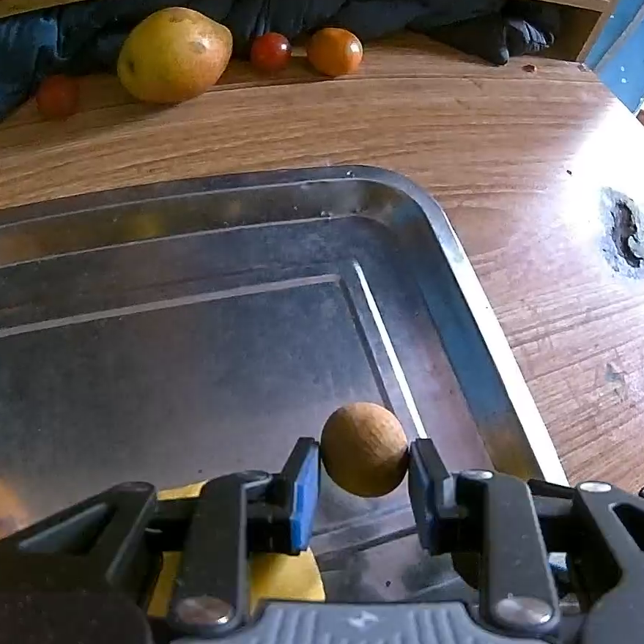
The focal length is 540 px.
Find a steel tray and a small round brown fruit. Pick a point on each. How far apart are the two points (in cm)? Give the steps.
Steel tray: pixel (432, 212), depth ≈ 24.6 cm
Small round brown fruit: pixel (363, 449), depth ≈ 14.2 cm
Offset across the image ≈ 9.0 cm
Depth offset = 24.6 − 14.2 = 10.4 cm
Total distance = √(offset across the image² + depth offset²) = √(9.0² + 10.4²) = 13.8 cm
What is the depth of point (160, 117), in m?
0.258
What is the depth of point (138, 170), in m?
0.238
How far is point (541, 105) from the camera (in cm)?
34.6
